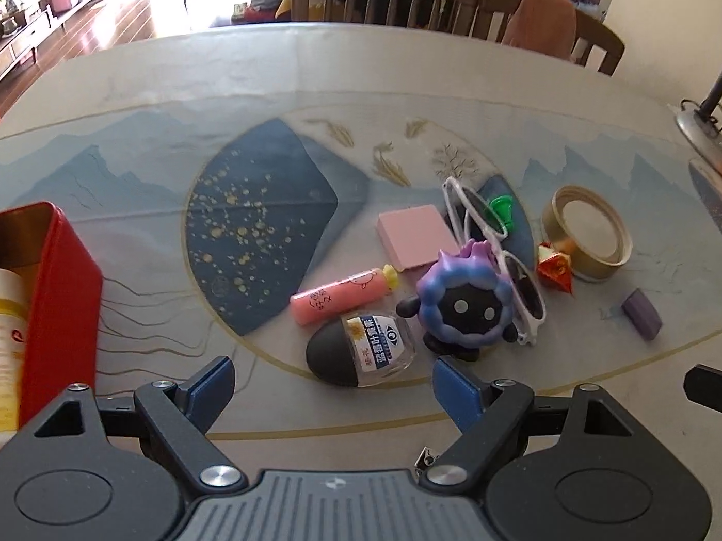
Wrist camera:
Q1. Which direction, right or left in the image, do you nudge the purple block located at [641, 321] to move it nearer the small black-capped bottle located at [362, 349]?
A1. Left

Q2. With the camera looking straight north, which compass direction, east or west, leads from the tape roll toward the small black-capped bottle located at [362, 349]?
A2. West

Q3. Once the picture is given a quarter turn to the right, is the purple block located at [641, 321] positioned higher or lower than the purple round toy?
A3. Lower

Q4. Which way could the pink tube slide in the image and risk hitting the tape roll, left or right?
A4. Right

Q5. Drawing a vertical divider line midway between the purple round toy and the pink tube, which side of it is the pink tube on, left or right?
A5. Left

